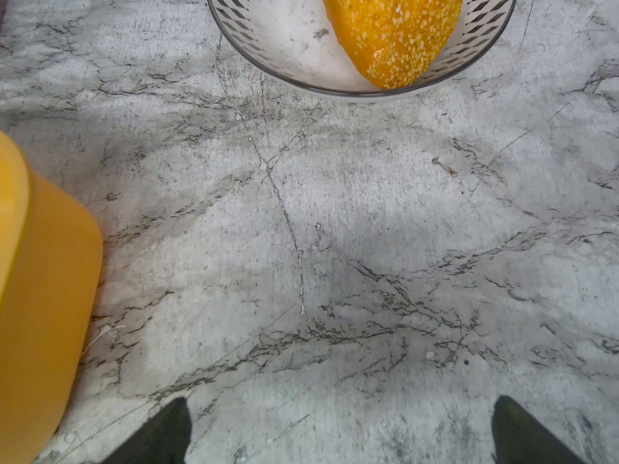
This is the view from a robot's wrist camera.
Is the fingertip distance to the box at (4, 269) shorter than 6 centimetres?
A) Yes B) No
B) No
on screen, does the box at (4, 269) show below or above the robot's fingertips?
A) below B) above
B) above
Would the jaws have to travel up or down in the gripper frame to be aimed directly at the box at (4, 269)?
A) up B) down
A) up
